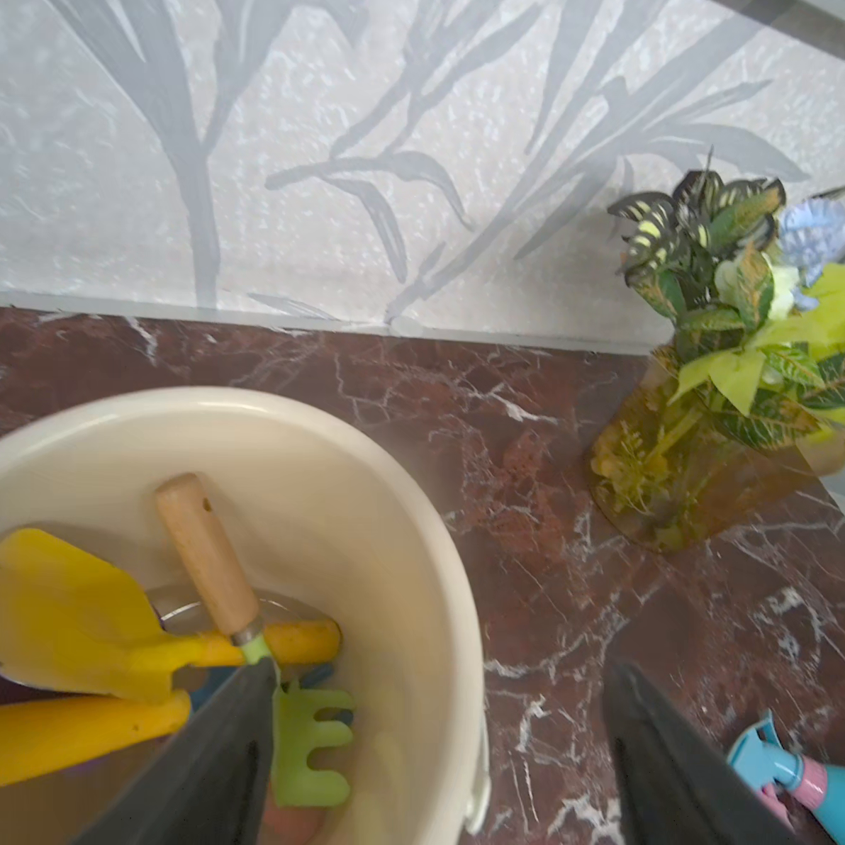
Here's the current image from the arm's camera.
Question: How far away along the pointing direction is the yellow scoop from the gripper fingertips?
Answer: 7.4 cm

Question: Operator question: is the yellow scoop on the right of the gripper?
Answer: no

